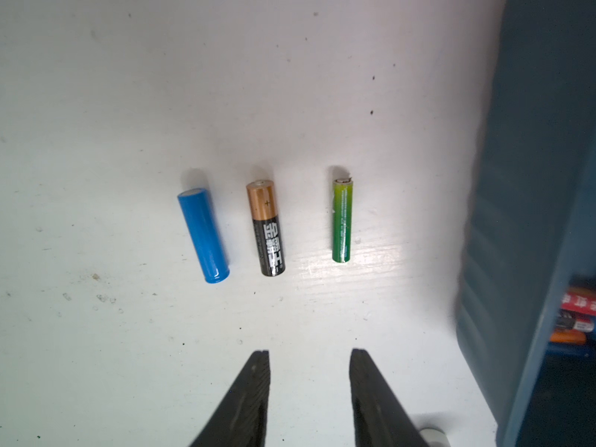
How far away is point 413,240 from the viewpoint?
138mm

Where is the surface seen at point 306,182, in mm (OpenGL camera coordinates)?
(5, 20, -129)

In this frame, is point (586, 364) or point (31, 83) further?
point (586, 364)

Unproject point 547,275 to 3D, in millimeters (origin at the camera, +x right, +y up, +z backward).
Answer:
(77, -15, -72)

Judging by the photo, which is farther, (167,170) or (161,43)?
(167,170)

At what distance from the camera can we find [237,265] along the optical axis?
15.2 centimetres

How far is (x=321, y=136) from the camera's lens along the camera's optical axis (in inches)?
4.72

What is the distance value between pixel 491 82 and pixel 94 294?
9.64 inches

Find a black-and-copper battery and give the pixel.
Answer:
[266, 228]

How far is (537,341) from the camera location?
7.9cm

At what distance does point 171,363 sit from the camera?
7.39 inches

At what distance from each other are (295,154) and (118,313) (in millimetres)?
152

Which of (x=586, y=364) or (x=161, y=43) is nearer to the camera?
(x=161, y=43)

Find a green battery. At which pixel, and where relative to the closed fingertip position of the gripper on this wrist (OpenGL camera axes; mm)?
(341,220), offset (16, 51, -31)

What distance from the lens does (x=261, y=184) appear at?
0.12 m

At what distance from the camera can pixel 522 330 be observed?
8.5 centimetres

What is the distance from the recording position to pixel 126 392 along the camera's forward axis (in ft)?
0.67

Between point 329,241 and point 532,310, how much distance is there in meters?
0.09

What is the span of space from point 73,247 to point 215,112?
11.6 centimetres

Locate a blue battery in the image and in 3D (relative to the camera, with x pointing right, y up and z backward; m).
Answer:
(203,236), at (-0.048, -0.006, -0.132)

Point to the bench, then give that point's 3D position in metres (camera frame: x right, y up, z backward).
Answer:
(74, 115), at (-0.106, 0.048, -0.125)
